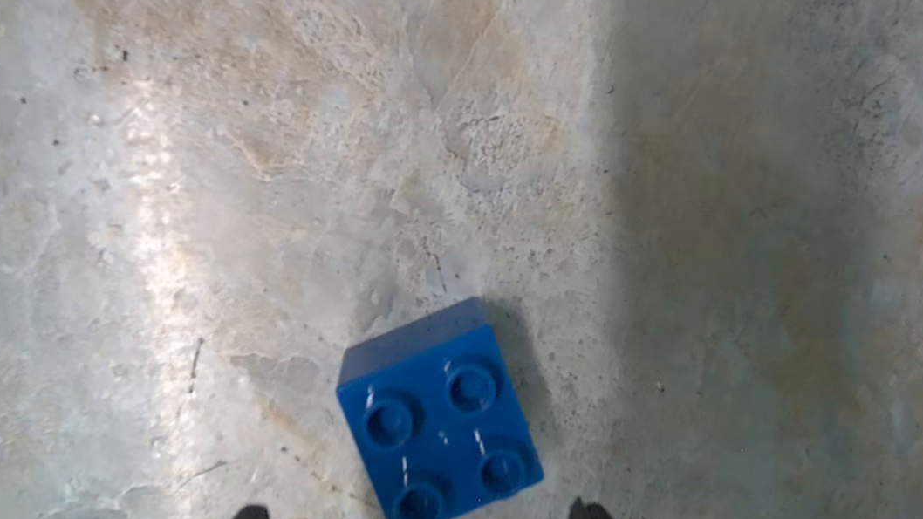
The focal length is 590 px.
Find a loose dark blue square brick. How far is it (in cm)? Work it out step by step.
Pixel: (438, 419)
Edge pixels: (359, 452), (514, 388)
Size in pixels = √((514 − 359)² + (452 − 388)²) = 168 px
Actual size ≈ 3.1 cm
Depth = focal length × actual size / size in pixels = 590 × 3.1 / 168 = 10.9 cm
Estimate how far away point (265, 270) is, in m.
0.126
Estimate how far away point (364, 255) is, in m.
0.127
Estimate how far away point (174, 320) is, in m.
0.126
